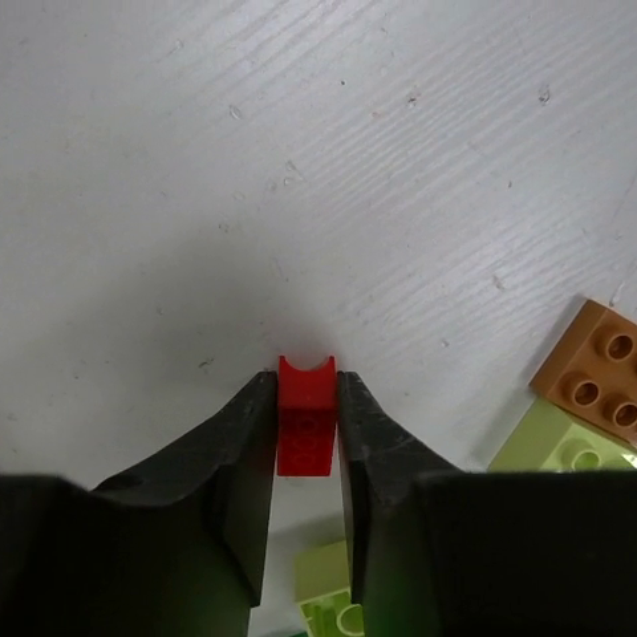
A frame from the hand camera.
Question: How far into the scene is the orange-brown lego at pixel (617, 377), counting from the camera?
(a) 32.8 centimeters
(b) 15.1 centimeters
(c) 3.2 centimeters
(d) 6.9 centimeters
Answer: b

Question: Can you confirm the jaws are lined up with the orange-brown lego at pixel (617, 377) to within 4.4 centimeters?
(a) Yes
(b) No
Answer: b

